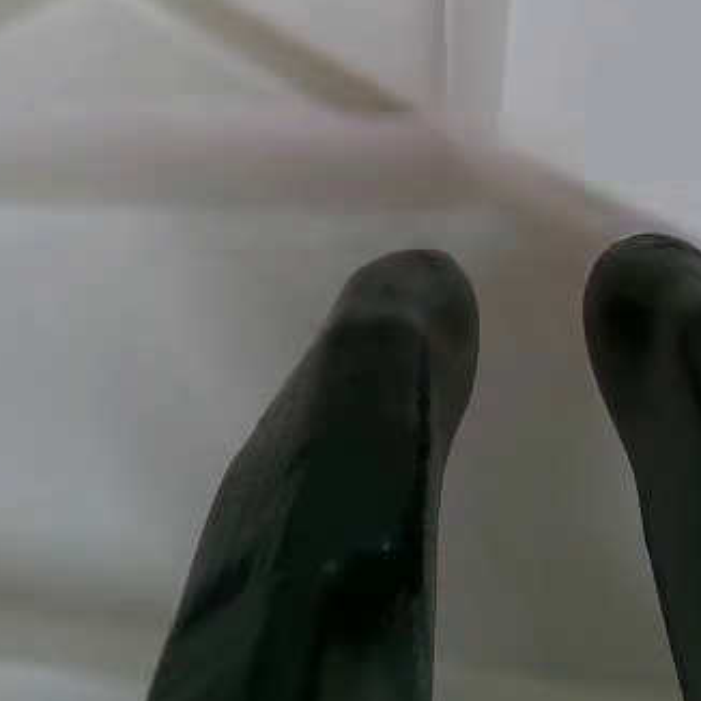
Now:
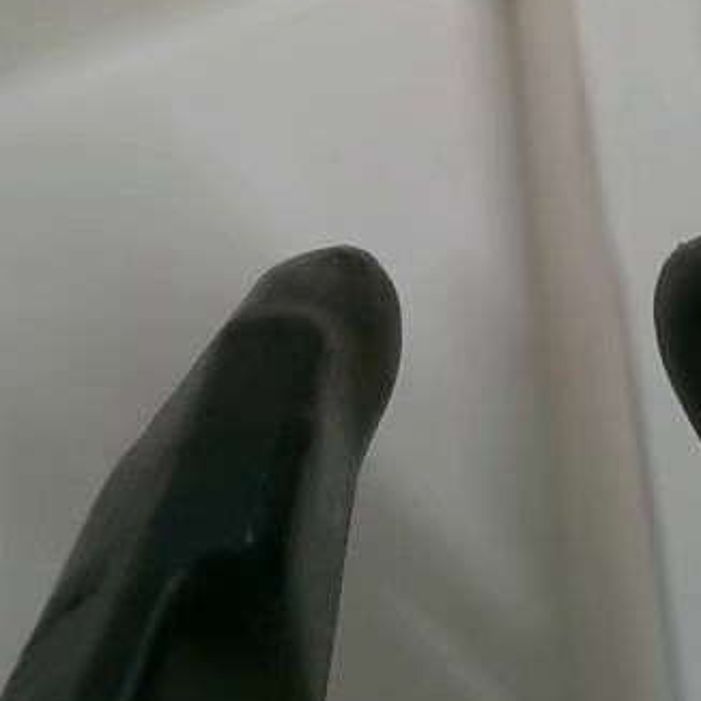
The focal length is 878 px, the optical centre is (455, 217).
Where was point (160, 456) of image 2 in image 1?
on the gripper
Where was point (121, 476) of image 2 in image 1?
on the gripper
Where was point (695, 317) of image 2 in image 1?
on the gripper
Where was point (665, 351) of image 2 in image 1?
on the gripper
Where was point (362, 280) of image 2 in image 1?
on the gripper
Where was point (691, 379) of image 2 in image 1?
on the gripper
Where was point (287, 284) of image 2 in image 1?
on the gripper
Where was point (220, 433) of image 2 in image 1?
on the gripper
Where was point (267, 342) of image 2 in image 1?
on the gripper
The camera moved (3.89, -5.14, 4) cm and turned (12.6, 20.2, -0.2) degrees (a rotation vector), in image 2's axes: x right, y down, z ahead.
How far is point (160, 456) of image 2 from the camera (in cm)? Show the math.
In image 1: it moves with the camera, so can't triangulate
Estimated depth ≈ 6.4 cm
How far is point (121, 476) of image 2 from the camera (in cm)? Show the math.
In image 1: it moves with the camera, so can't triangulate
Estimated depth ≈ 6.5 cm
